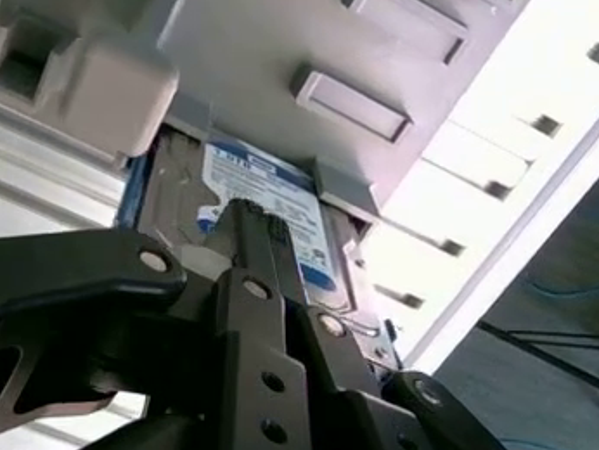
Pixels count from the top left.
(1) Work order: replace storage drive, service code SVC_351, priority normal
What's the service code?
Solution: The service code is SVC_351.
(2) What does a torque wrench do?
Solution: It tightens a fastener to a chosen torque.
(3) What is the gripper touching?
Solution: A hard drive
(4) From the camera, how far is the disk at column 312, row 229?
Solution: about 296 mm
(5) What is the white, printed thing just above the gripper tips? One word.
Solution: Label
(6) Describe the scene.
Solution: A black jointed gripper reaches up from the bottom of the view to a hard drive with a white and blue label. The drive sits against a grey plastic structure with raised rectangular features and a bright, pale side. There are white ridges on the left and a darker area with thin cables on the right.
